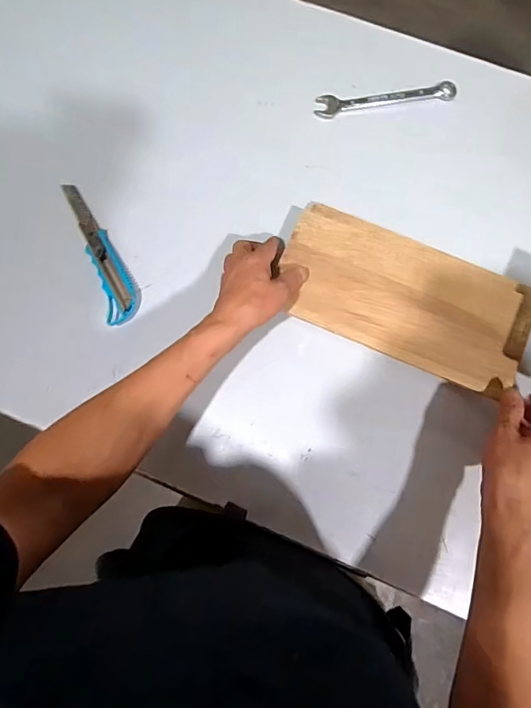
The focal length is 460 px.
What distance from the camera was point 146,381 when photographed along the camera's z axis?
17.61 inches

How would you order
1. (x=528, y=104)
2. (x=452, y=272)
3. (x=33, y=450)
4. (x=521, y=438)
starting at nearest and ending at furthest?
1. (x=33, y=450)
2. (x=521, y=438)
3. (x=452, y=272)
4. (x=528, y=104)

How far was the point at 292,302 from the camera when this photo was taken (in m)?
0.547

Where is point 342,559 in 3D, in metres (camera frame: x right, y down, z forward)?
(0.090, 0.234, 0.542)

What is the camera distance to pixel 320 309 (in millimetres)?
545

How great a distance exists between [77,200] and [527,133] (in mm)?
635

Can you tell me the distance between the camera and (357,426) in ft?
1.854

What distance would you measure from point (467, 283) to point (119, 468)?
1.416ft

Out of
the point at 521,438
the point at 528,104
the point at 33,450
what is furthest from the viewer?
the point at 528,104

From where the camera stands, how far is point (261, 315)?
48.1 centimetres

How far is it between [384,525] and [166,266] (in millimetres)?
428

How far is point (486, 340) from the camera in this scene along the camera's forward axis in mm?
522

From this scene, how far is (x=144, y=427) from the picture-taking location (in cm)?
44.9

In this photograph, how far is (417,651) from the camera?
58.6 centimetres

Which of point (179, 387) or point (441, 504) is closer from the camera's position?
point (179, 387)

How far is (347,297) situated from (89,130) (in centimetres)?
45.8

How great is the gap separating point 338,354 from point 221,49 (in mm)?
517

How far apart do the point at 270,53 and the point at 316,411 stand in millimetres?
555

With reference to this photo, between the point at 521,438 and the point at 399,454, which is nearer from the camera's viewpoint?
the point at 521,438

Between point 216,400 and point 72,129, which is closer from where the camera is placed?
point 216,400

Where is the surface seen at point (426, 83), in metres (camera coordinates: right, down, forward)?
(0.230, -0.388, 0.619)

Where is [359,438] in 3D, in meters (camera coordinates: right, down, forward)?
(0.116, 0.102, 0.563)

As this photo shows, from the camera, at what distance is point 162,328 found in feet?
2.035
